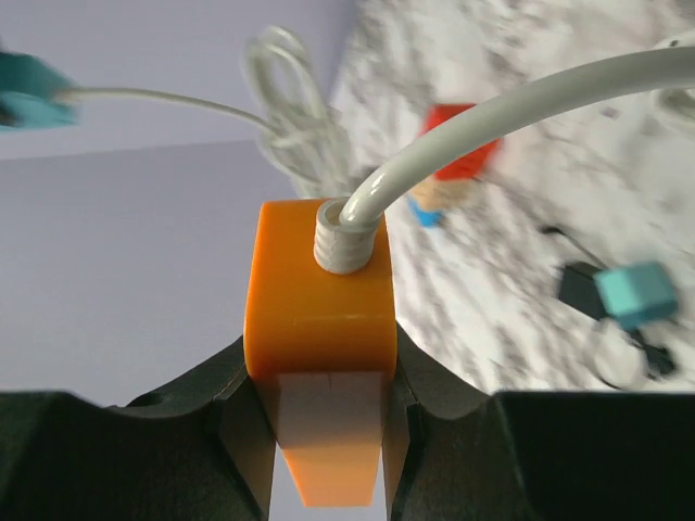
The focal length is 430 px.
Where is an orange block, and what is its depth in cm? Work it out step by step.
Pixel: (319, 328)
Opposite edges: (244, 353), (395, 353)
Span in the image = 395 - 244 = 151 px
Actual span ≈ 3.2 cm
Distance from the camera = focal length * actual span / span in the image = 430 * 3.2 / 151 = 9.1 cm
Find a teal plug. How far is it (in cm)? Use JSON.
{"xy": [29, 86], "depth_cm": 29.5}
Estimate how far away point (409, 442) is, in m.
0.069
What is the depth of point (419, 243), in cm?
65.0
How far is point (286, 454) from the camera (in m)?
0.132
